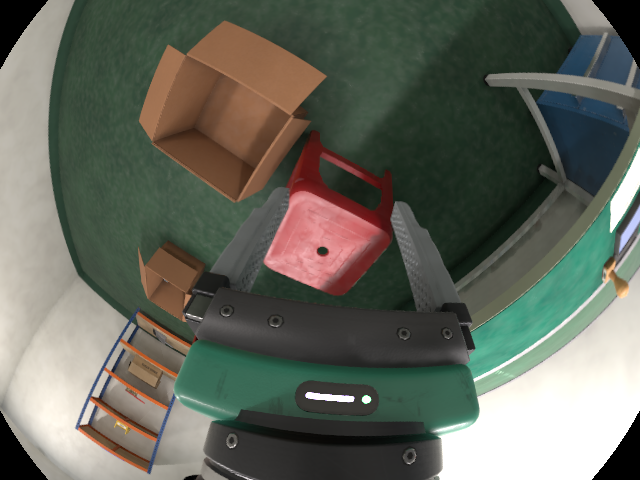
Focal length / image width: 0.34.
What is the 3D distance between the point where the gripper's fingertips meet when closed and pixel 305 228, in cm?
36.6

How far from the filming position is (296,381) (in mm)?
43

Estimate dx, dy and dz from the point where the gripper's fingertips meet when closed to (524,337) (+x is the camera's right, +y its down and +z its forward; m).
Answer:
(0.371, 0.213, 0.089)

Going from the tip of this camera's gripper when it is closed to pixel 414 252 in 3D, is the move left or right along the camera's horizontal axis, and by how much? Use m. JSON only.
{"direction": "right", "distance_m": 0.035}

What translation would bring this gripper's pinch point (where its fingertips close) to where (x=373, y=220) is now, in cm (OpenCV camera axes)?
(11.0, -1.8, 34.0)

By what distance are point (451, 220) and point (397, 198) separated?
1.048 ft

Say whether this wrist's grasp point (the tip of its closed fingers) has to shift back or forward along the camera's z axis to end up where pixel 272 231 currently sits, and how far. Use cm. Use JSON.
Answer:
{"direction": "back", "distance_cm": 3.6}

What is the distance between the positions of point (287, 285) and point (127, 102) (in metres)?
1.48

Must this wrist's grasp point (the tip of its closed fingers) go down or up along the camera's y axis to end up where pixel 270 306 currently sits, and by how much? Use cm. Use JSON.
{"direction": "down", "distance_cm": 4.8}

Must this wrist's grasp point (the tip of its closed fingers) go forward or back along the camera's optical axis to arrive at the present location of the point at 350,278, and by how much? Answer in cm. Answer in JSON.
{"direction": "forward", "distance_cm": 44.4}

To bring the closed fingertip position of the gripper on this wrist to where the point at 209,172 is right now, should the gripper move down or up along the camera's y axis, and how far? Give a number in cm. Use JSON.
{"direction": "up", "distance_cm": 21.2}

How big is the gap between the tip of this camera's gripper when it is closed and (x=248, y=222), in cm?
7.6

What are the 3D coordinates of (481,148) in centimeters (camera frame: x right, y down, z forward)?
(71.3, -40.4, 72.1)

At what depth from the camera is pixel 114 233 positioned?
126.8 cm

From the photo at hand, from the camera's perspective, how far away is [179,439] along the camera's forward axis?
1.45 metres

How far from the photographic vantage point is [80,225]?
1.30 meters

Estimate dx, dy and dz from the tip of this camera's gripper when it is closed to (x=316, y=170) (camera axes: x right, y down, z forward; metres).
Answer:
(-0.026, -0.153, 0.386)

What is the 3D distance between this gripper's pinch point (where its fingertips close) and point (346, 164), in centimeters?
56.0

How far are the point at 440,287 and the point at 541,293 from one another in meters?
0.28

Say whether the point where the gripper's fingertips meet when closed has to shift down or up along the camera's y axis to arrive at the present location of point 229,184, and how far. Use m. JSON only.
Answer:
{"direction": "up", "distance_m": 0.170}
